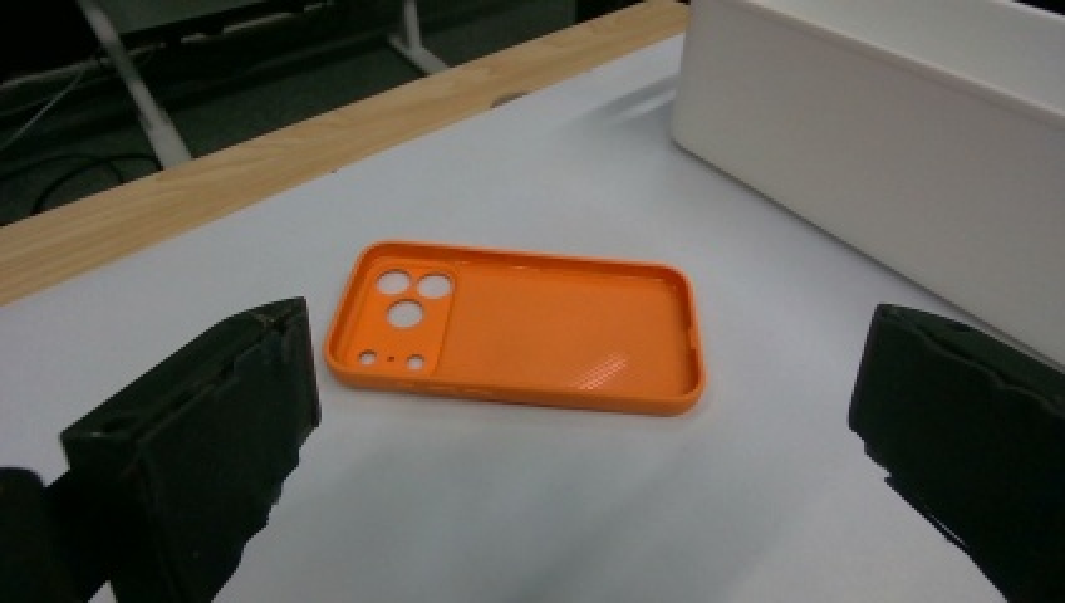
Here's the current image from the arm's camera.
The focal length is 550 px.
* **the orange phone case max extent:** 6 inches
* **the orange phone case distance from viewpoint:** 9 inches
